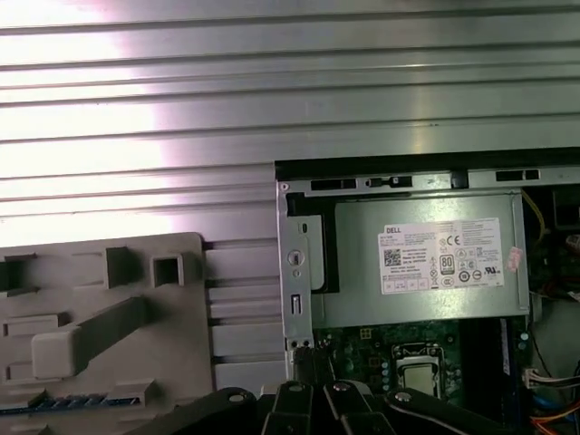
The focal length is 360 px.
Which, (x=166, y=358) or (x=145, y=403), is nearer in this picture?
(x=145, y=403)

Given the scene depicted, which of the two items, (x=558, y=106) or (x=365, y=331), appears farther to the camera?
(x=558, y=106)

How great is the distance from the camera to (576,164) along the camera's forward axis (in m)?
0.215

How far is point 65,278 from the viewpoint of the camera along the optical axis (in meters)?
0.364

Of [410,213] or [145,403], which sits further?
[145,403]

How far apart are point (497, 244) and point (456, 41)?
274 millimetres

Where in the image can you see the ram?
(77,399)

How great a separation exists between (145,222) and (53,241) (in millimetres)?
99

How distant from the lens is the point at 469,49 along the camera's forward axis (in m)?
0.388

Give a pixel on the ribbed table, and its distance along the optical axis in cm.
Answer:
[273,91], 38.3 cm

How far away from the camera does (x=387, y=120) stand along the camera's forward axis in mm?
385

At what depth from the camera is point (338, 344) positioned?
359mm

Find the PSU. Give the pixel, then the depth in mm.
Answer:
(435, 263), 221 mm

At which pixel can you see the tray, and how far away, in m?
(91, 273), 0.364 m

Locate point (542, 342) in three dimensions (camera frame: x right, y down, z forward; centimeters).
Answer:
(26.8, 12.7, 37.5)

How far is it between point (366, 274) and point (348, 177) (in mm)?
60

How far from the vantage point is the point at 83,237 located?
1.225ft

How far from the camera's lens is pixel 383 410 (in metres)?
0.103

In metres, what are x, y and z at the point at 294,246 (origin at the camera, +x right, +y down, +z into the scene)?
(0.003, 0.014, 0.206)

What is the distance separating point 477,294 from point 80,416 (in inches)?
15.31

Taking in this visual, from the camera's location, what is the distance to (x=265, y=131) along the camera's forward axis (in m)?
0.381
